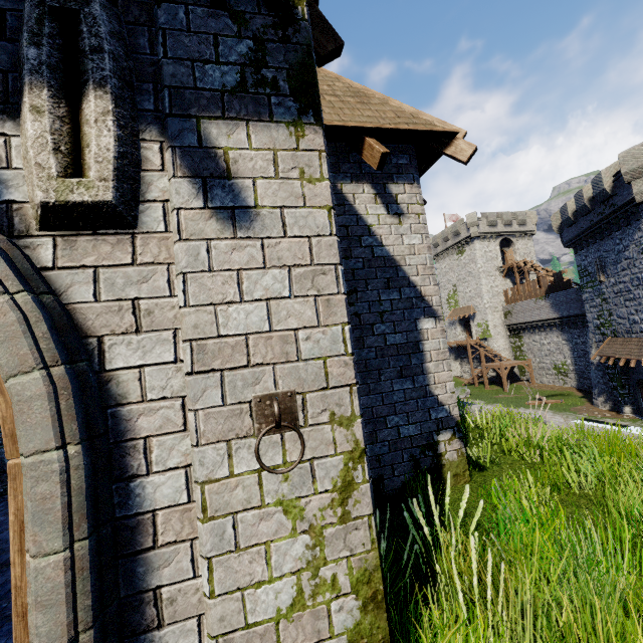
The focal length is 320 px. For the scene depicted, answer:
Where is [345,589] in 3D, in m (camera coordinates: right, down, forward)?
(0.13, 1.48, 1.78)

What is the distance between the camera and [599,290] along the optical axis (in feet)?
82.8

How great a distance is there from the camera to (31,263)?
162 centimetres

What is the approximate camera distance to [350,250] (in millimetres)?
5344

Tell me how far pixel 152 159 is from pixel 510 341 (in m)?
49.9

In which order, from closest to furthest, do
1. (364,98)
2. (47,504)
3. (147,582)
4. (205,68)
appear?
(47,504) → (147,582) → (205,68) → (364,98)

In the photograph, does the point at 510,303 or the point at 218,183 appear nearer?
the point at 218,183

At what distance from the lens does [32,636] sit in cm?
131

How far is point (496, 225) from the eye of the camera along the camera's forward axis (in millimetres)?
44781

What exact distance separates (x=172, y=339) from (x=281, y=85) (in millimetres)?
1717

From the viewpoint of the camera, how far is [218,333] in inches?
70.1

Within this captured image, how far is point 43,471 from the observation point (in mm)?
1339

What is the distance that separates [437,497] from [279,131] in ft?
17.2

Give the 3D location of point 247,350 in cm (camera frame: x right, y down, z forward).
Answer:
(-41, 16, 180)

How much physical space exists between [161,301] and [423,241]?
4.93 meters

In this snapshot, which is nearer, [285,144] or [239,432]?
[239,432]

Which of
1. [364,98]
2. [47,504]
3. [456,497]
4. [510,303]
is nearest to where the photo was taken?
[47,504]

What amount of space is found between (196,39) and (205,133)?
23.8 inches

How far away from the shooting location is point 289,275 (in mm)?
1913

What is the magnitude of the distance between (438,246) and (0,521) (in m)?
54.1

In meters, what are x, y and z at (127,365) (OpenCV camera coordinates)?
(-1.03, 0.23, 1.70)

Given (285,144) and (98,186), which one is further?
(285,144)

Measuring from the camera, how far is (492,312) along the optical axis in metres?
43.5
